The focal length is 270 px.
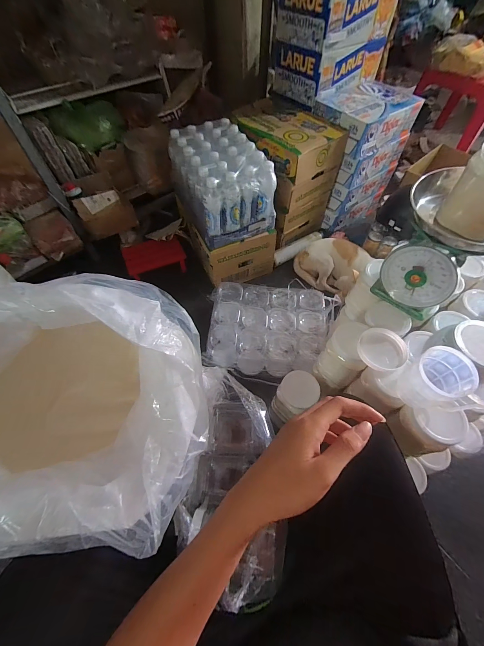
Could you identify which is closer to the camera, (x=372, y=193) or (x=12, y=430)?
(x=12, y=430)

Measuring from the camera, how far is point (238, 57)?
1.403 m

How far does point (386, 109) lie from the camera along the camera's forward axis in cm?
101.6

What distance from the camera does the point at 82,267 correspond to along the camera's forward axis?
1174mm

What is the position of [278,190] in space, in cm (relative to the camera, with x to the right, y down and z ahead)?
(14.0, -50.5, 104.8)

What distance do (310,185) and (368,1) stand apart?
601mm

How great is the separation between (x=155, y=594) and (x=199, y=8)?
198.0cm

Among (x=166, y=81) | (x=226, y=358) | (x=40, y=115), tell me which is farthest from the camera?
(x=166, y=81)

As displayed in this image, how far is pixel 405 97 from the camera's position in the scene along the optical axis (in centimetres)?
105.7

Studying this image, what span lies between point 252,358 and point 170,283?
51.7cm

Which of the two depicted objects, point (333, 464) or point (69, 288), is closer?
point (333, 464)

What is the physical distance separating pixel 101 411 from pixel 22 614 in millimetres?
292

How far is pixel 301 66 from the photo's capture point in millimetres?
1034

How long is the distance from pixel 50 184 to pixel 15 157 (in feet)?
0.749

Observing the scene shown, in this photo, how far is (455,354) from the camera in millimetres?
449

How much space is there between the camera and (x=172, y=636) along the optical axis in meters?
0.241

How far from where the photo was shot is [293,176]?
971 mm

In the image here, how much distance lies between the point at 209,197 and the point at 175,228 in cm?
36.8

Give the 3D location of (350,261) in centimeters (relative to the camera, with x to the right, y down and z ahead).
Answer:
(45.4, -25.4, 114.4)

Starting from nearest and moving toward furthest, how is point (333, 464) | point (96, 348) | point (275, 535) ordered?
1. point (333, 464)
2. point (275, 535)
3. point (96, 348)

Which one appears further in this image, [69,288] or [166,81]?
[166,81]

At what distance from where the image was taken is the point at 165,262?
119.4 cm

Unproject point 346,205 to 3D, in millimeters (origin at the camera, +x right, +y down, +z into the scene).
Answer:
(477, -536, 1251)
